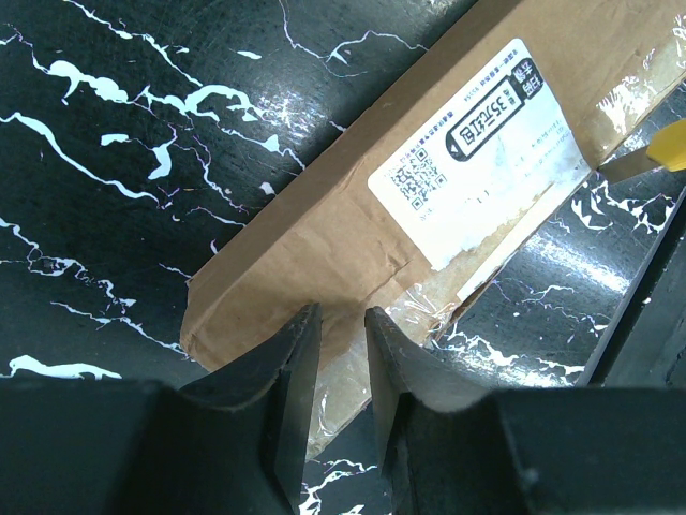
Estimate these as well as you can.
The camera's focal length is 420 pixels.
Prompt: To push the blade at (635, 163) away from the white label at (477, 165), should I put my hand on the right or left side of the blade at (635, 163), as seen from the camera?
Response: left

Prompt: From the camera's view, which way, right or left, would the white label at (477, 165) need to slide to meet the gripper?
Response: left

